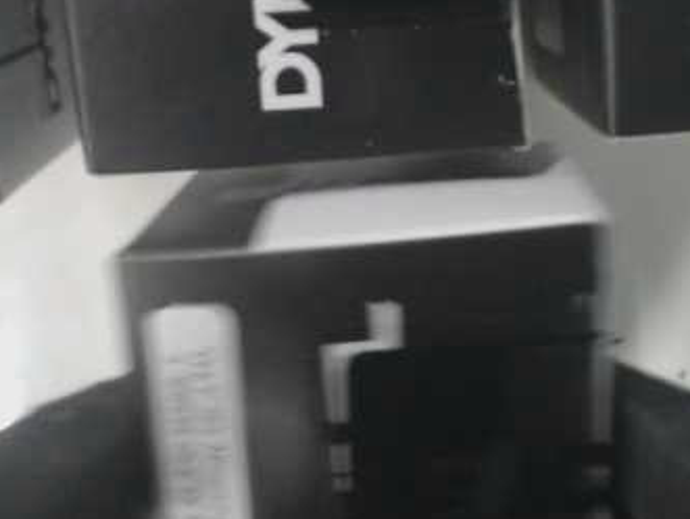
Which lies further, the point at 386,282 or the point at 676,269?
the point at 676,269

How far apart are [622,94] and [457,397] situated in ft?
0.118

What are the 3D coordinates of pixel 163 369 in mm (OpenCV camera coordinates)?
(-17, 11, 129)

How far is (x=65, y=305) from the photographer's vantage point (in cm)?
20.9

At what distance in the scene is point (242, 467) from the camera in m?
0.131

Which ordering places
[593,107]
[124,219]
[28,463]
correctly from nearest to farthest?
1. [28,463]
2. [593,107]
3. [124,219]

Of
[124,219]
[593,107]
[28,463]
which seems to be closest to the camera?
[28,463]

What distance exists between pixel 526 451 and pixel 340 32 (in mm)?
45

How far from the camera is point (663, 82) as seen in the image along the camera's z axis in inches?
5.44

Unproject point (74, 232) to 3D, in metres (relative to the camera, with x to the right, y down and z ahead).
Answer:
(-0.041, -0.004, 0.206)

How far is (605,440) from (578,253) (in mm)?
19

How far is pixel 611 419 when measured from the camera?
13.0 cm

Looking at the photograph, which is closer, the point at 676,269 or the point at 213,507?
the point at 213,507

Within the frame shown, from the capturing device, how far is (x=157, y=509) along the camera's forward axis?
5.21 inches

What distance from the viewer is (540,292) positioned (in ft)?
0.413

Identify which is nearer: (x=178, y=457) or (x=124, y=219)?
(x=178, y=457)

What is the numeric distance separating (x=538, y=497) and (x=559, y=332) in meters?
0.017

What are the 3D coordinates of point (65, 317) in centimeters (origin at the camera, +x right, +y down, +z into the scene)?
(-4.3, 0.9, 20.9)

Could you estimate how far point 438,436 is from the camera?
12.9 centimetres

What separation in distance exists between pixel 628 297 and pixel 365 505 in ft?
0.291

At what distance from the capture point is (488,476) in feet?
0.426

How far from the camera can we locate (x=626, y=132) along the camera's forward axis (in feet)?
0.457

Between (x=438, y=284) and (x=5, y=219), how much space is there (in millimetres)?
100
